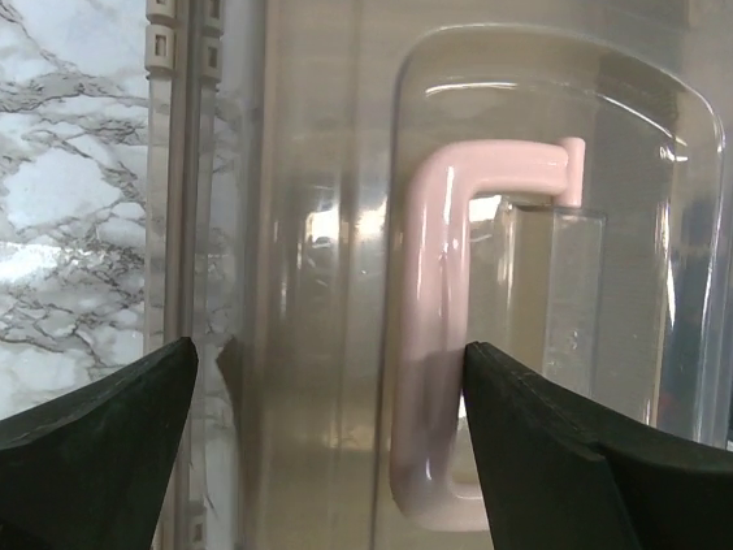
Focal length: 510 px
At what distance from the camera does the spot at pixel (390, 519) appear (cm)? 13.2 cm
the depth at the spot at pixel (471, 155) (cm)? 13.0 cm
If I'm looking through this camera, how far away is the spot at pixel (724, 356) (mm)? 188 mm
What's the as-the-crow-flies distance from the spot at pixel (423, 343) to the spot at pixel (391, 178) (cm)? 4.2 cm
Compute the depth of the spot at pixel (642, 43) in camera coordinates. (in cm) 15.6 cm
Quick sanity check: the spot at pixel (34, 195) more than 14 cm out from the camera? yes
